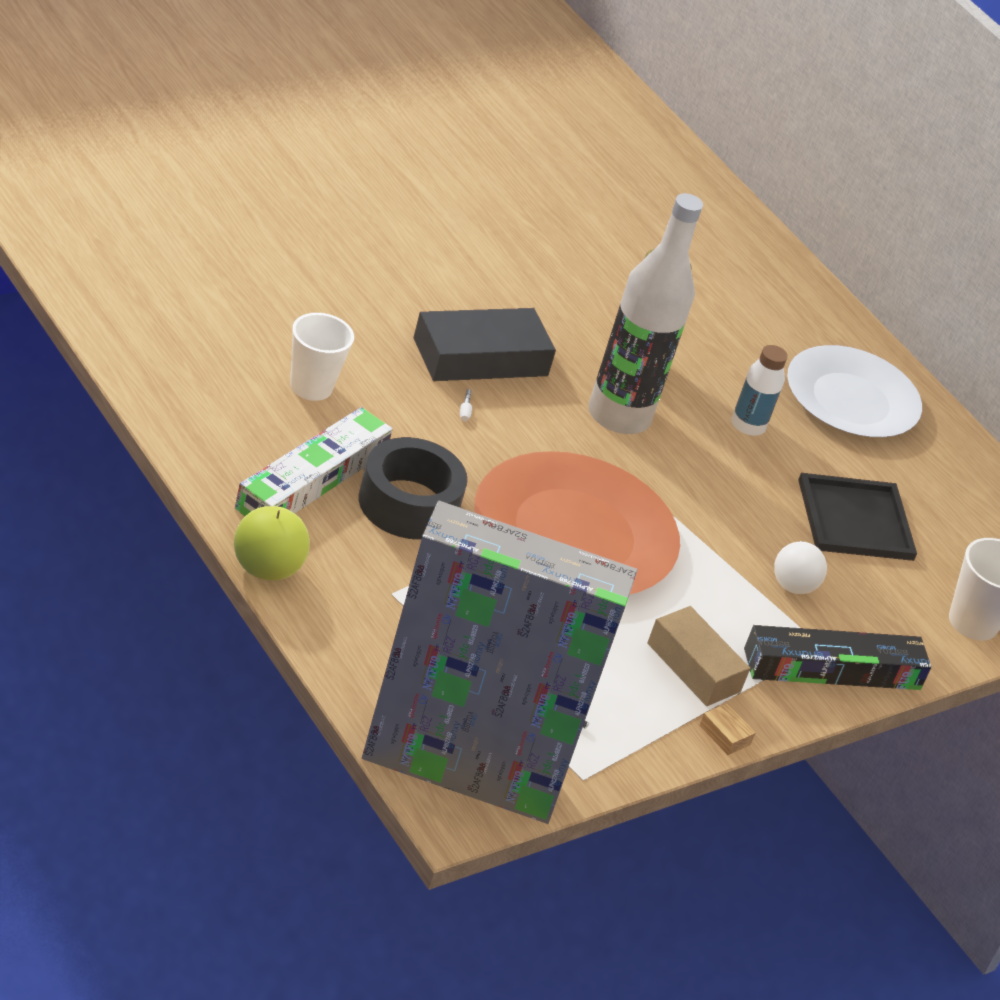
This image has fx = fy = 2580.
Comparing how far the block at pixel (727,729) and the point at (392,195) are from the camera, the farther is the point at (392,195).
In this image, the depth of the bottle at pixel (647,328) is roughly 2.84 m.
Relative to the camera, the point at (519,790) sits at a depth of 2.46 m.
